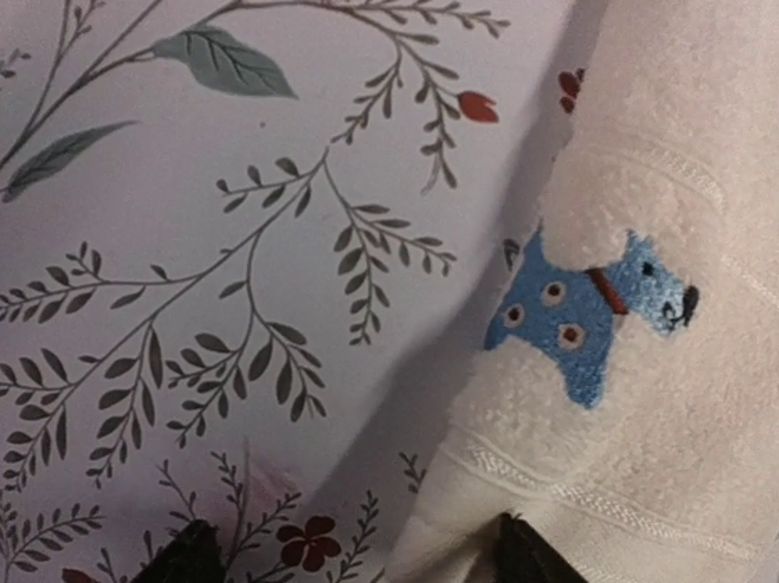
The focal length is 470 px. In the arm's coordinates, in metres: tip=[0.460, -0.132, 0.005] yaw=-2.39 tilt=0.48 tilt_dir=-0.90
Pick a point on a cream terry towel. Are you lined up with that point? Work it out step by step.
Cream terry towel: pixel (690, 486)
Where the gripper would land: (359, 538)
Error right in the picture ~ 0.085 m
Error up in the picture ~ 0.006 m
Picture right, in the arm's axes = (cos(yaw), sin(yaw)) = (cos(-2.39), sin(-2.39)) = (-0.731, -0.683)
Picture up, in the arm's axes = (-sin(yaw), cos(yaw)) = (0.683, -0.731)
Move = error right * picture right + error up * picture up = 0.085 * (-0.731, -0.683) + 0.006 * (0.683, -0.731) = (-0.058, -0.062) m
Target = tip + move = (0.460, -0.132) + (-0.058, -0.062) = (0.402, -0.194) m
Length of the move = sqrt((-0.058)**2 + (-0.062)**2) = 0.085 m
Lined up (within 0.02 m)? 0.085 >= 0.02, so no
